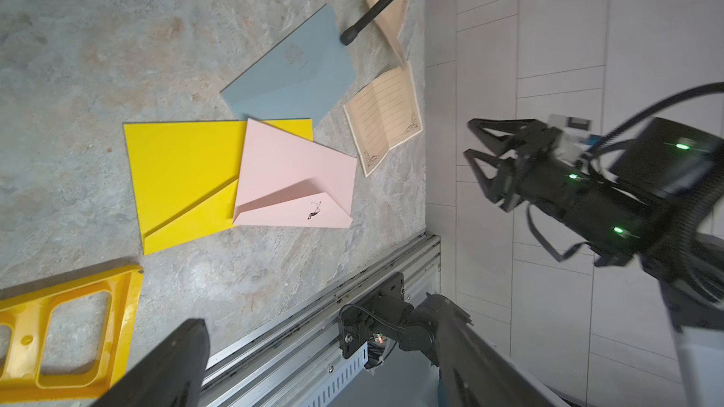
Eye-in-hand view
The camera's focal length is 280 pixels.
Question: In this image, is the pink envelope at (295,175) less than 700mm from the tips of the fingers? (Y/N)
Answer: Y

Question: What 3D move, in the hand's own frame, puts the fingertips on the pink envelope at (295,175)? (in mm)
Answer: 38mm to the left, then 84mm down, then 263mm forward

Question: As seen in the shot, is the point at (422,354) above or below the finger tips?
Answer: below

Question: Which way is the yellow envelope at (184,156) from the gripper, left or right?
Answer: left

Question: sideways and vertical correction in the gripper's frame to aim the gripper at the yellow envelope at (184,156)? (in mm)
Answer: 136mm to the left, then 23mm down

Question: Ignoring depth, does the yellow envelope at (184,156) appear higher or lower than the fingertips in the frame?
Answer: higher

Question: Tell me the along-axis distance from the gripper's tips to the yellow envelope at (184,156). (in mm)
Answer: ~185mm

